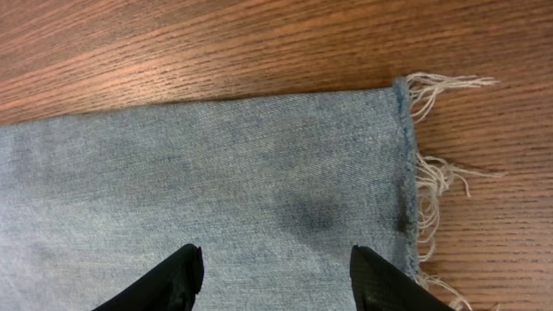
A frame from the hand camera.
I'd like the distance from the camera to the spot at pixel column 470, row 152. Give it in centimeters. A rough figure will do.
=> 11
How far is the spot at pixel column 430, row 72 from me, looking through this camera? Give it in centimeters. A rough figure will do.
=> 10
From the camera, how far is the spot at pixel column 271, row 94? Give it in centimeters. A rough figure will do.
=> 12
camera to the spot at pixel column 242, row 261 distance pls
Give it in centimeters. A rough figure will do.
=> 14
